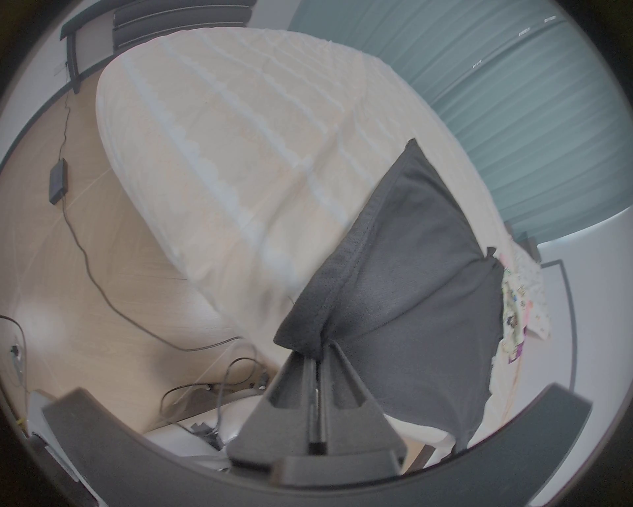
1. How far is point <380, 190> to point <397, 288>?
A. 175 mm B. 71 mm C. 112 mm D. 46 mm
C
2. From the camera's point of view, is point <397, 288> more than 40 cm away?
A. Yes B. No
B
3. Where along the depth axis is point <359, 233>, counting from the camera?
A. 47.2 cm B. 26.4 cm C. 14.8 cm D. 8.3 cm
C
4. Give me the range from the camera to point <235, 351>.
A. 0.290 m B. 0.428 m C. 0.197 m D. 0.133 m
B
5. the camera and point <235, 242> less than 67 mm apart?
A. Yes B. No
B
